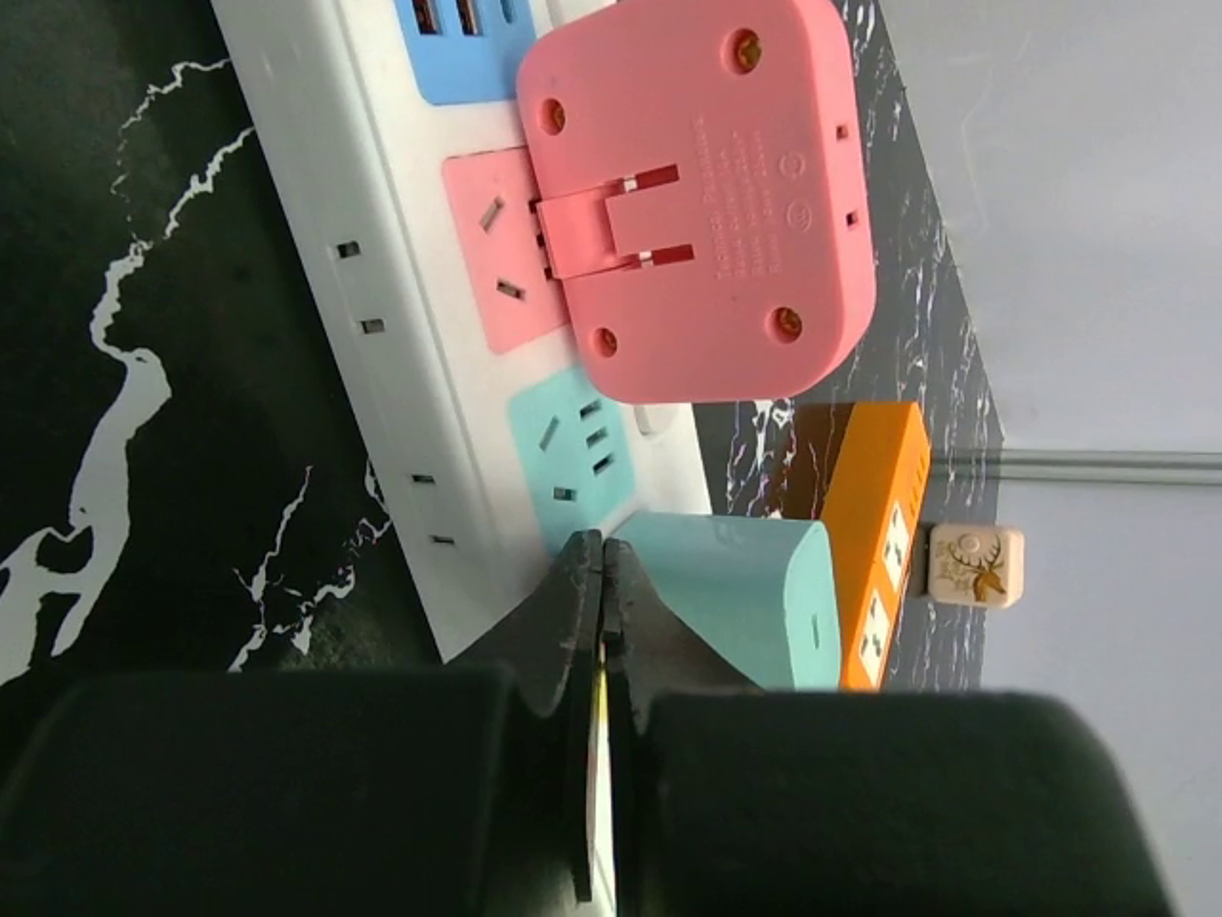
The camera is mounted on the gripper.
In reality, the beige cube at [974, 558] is 62 mm wide.
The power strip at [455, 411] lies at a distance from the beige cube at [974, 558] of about 489 mm.
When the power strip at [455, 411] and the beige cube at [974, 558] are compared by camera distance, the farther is the beige cube.
